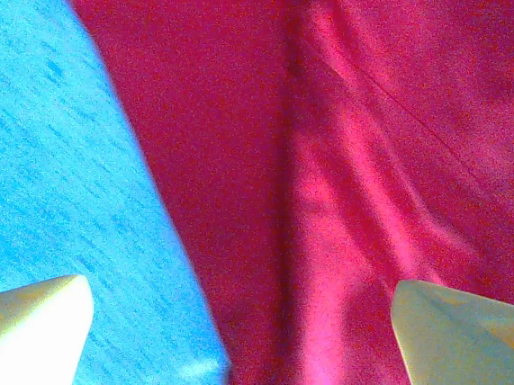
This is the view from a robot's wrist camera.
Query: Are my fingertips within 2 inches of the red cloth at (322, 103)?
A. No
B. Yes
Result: A
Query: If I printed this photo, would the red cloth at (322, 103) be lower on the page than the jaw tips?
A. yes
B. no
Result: B
